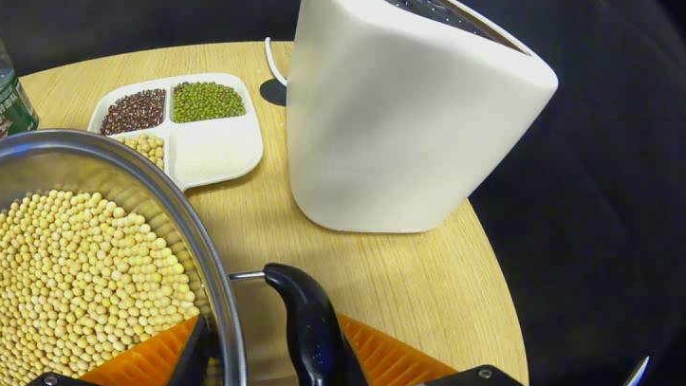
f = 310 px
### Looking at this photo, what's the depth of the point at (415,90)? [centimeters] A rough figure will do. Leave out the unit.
12

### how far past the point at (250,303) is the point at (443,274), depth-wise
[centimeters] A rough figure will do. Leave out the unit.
5

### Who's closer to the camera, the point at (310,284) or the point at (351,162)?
point at (310,284)

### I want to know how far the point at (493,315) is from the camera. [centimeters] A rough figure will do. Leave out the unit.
21

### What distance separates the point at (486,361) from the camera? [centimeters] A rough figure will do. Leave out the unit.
18

